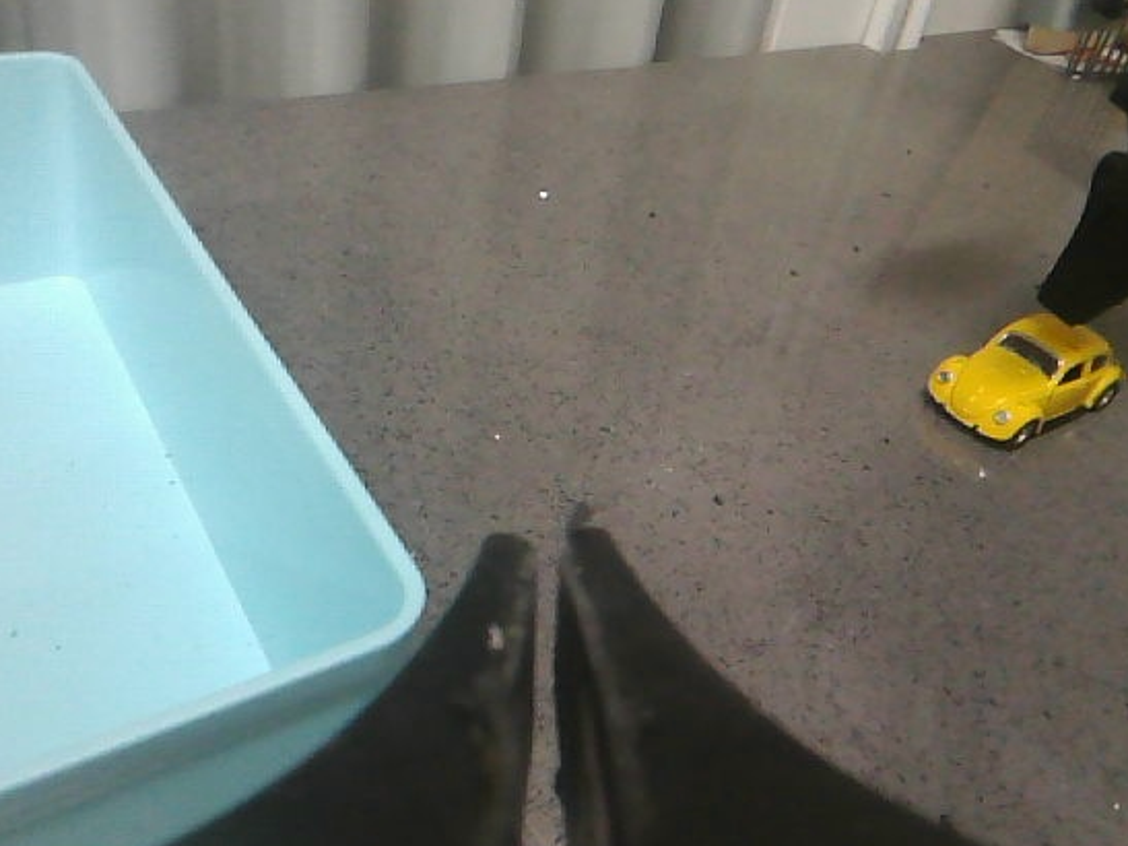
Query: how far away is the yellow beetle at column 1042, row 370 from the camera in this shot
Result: 46 cm.
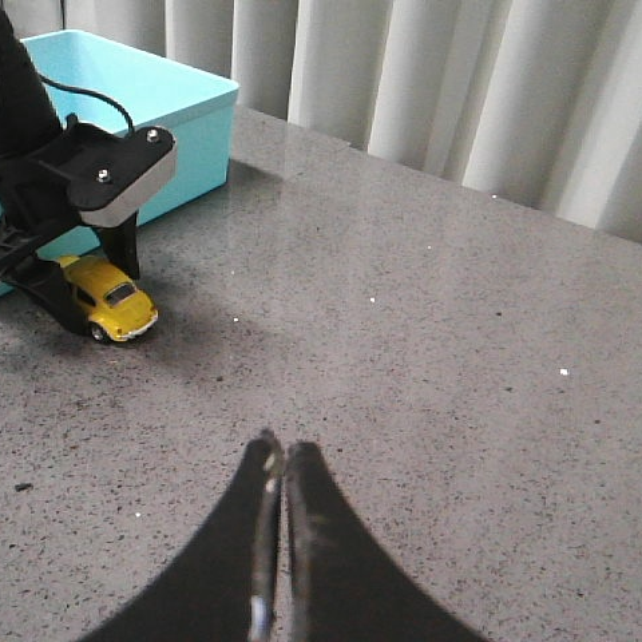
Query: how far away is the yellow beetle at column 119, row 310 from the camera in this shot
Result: 46 cm.
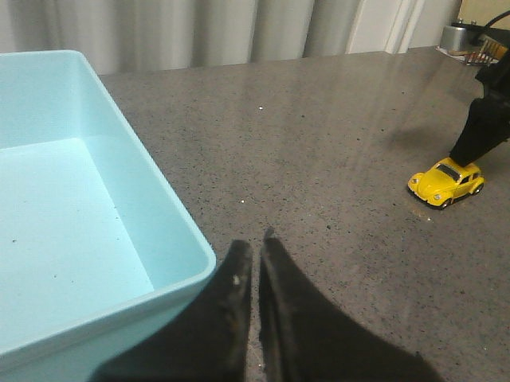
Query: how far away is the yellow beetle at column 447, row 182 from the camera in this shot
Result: 45 cm.
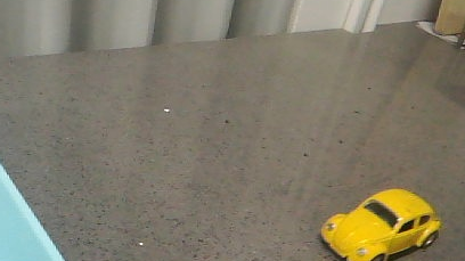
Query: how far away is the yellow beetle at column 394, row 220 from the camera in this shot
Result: 42 cm.
